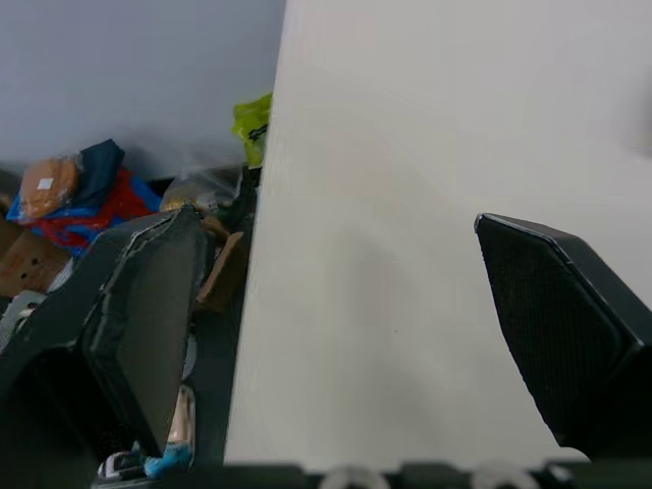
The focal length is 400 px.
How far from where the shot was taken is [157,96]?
855mm

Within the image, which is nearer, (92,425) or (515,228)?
(92,425)

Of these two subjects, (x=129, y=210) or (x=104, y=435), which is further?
(x=129, y=210)

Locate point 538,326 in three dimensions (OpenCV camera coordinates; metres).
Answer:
(0.040, 0.016, 0.075)

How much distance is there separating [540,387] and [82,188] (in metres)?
1.08

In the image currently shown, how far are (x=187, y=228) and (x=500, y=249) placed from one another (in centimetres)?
7.1

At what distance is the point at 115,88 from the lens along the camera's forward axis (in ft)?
2.78

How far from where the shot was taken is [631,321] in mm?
58

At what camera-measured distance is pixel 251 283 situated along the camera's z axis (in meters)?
0.20

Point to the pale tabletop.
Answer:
[409, 154]

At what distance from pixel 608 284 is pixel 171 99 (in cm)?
93.2

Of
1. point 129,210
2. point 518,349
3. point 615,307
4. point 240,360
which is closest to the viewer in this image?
point 615,307

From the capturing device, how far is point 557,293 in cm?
6.9

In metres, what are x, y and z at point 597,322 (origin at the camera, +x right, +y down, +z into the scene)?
(0.041, 0.012, 0.060)

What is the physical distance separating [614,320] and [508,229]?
0.03 m

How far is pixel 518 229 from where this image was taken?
0.271 ft

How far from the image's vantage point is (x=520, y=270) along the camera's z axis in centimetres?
8.1

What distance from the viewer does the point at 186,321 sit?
0.282ft
